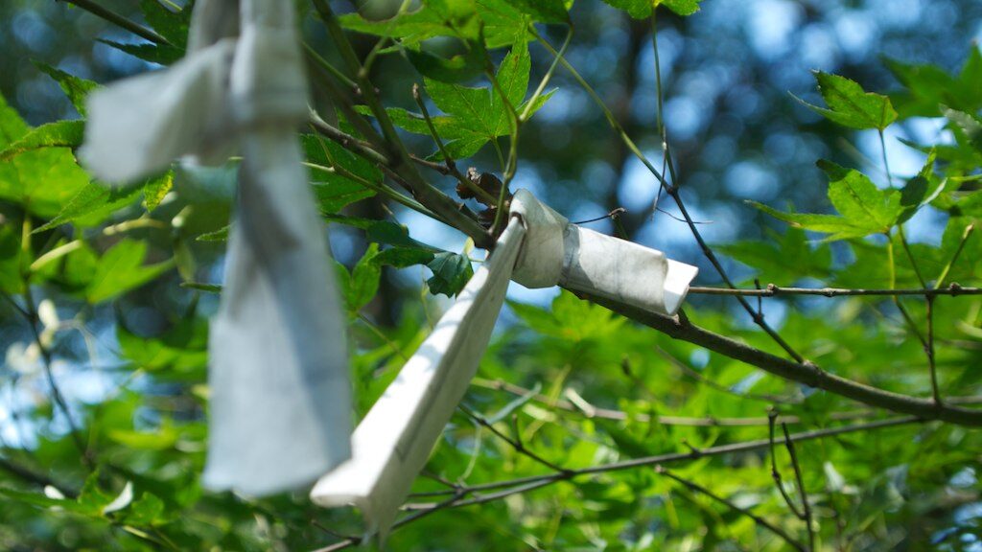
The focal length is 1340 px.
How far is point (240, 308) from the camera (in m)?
0.270
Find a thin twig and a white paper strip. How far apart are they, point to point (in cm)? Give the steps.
Thin twig: at (679, 201), depth ≈ 40.8 cm
White paper strip: at (277, 333), depth ≈ 26.7 cm
Difference in the image plane ≈ 10.5 cm
Depth difference = 40.8 − 26.7 = 14.1 cm
Straight-line distance = √(difference in the image plane² + depth difference²) = √(10.5² + 14.1²) = 17.6 cm
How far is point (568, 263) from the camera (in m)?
0.367
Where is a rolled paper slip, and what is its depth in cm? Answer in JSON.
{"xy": [422, 397], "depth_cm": 30.6}
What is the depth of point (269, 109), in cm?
27.3
